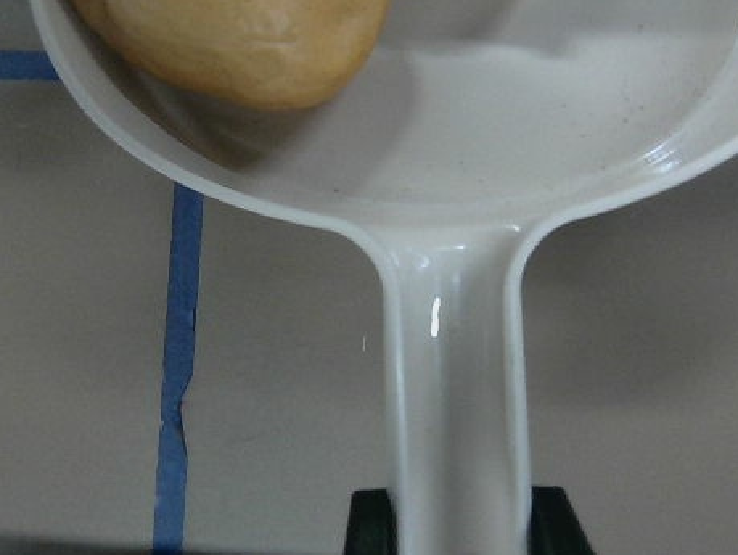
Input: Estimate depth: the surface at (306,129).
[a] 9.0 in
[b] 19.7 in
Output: a
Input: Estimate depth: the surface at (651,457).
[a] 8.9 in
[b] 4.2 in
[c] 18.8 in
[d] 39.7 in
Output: a
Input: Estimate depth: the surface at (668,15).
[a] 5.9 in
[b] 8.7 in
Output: b
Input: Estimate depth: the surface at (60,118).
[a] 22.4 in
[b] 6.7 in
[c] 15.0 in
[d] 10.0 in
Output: d
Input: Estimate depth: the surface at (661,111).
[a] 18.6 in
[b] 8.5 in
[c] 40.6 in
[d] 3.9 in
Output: b
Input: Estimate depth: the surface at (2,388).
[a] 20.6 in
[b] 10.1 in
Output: b
